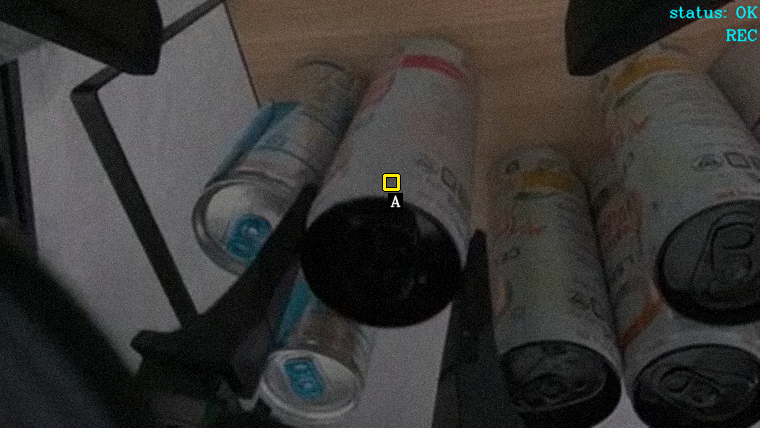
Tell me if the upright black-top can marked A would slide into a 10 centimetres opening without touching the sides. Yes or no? Yes
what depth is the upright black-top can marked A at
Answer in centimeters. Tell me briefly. Roughly 20.8 centimetres.
